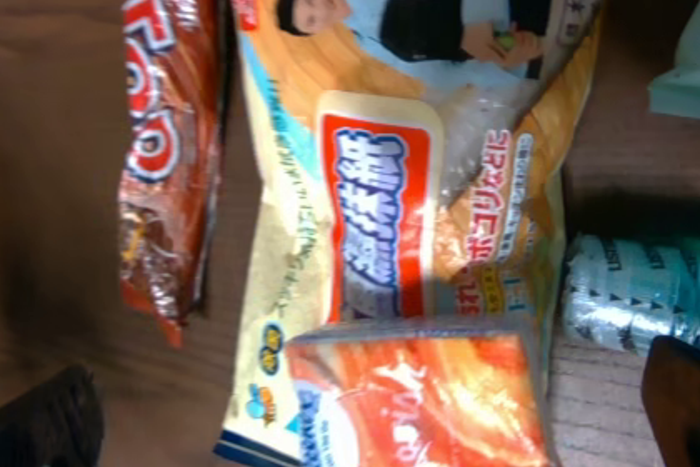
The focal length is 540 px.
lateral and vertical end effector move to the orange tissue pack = 2 cm right, then 4 cm down
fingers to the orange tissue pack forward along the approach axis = 3 cm
